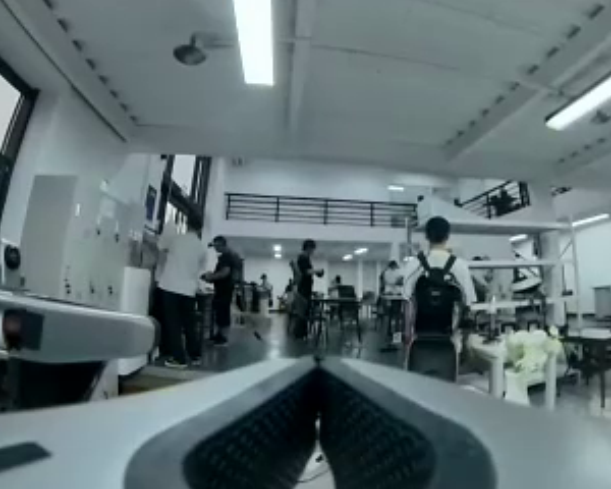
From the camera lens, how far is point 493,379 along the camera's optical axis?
181.1 centimetres

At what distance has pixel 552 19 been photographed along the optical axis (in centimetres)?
136.9

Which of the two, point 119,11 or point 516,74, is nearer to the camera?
point 119,11

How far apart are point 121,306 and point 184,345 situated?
3.676ft

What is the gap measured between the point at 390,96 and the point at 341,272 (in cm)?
288.2

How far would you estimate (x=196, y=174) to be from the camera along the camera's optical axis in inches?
186.68

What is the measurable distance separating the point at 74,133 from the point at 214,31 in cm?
158.6

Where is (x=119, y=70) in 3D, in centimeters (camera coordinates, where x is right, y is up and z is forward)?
(-165.4, 146.1, 219.4)

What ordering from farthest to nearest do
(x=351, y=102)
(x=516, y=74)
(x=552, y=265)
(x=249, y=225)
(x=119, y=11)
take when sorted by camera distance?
1. (x=249, y=225)
2. (x=552, y=265)
3. (x=351, y=102)
4. (x=516, y=74)
5. (x=119, y=11)

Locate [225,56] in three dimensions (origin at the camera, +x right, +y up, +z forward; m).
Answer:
(-0.649, 1.448, 2.083)

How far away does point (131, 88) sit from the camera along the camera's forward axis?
246.3 cm

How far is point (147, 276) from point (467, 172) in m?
3.95

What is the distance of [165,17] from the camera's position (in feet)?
5.44

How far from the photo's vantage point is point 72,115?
2.20 meters

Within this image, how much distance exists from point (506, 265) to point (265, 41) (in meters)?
3.04

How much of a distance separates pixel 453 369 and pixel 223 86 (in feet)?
9.34

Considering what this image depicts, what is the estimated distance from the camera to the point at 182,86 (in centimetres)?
246.4

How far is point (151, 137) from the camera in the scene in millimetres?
3225

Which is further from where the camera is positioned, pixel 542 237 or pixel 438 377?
pixel 542 237

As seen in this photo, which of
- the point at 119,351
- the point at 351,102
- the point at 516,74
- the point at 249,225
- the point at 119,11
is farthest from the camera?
the point at 249,225

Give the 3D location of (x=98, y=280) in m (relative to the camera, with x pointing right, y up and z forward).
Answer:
(-1.641, -0.316, 2.225)

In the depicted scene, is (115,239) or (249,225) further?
(249,225)

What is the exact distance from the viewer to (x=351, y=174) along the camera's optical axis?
4638mm
